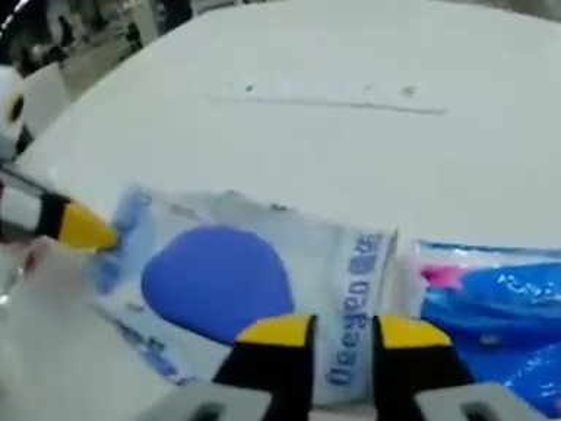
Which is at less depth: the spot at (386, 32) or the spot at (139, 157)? spot at (139, 157)
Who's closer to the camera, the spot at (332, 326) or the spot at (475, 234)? spot at (332, 326)
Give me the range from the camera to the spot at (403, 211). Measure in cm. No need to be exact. 20
